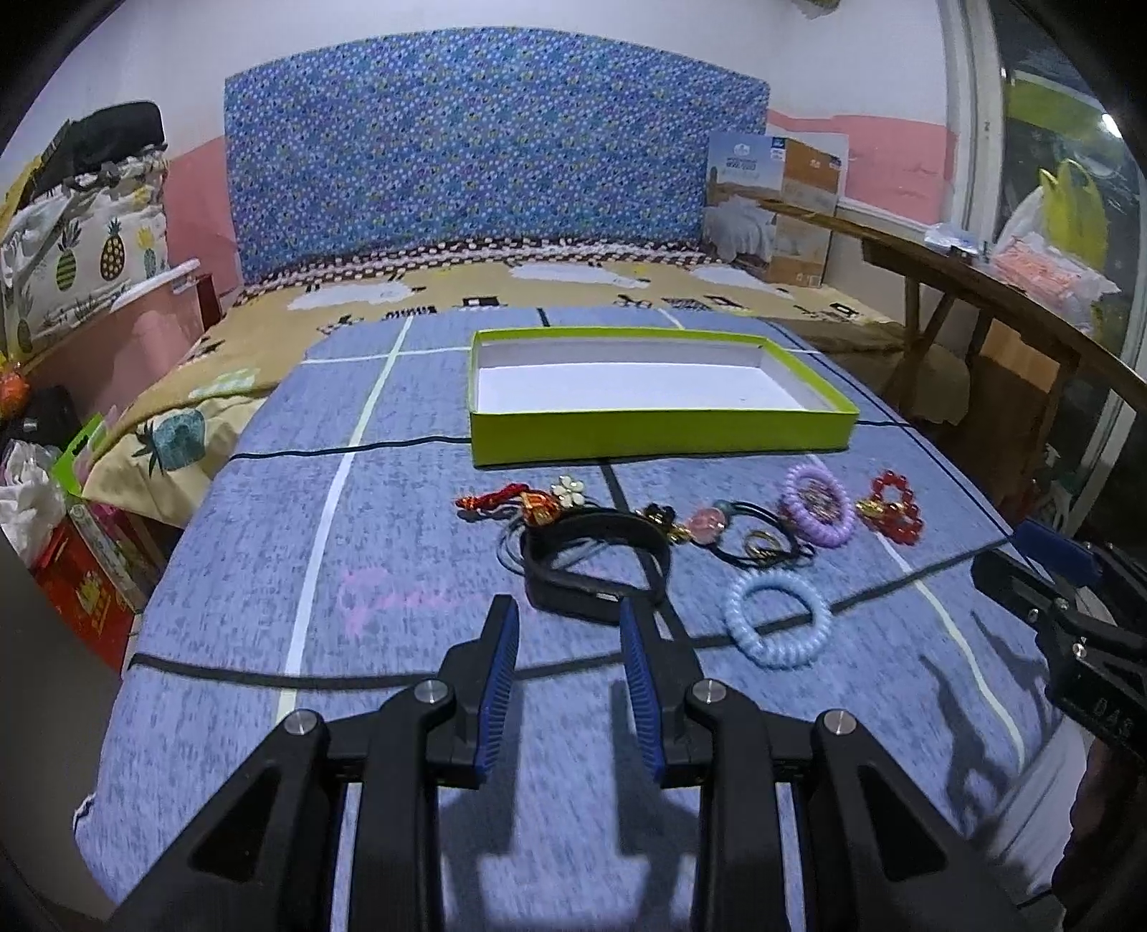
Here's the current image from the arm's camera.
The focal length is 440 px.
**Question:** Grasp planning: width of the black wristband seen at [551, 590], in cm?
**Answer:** 6.5 cm.

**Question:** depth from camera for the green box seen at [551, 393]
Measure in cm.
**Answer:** 32.9 cm.

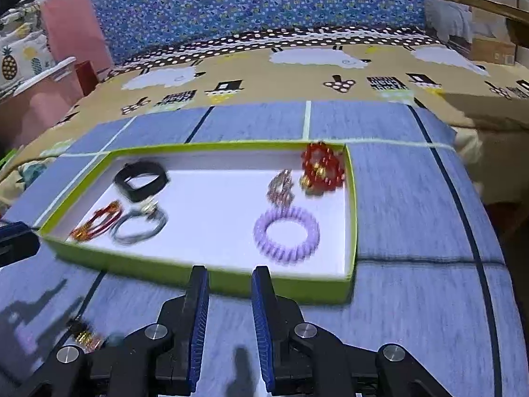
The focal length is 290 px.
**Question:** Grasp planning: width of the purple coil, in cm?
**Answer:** 5.2 cm.

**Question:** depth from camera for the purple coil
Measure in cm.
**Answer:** 20.9 cm.

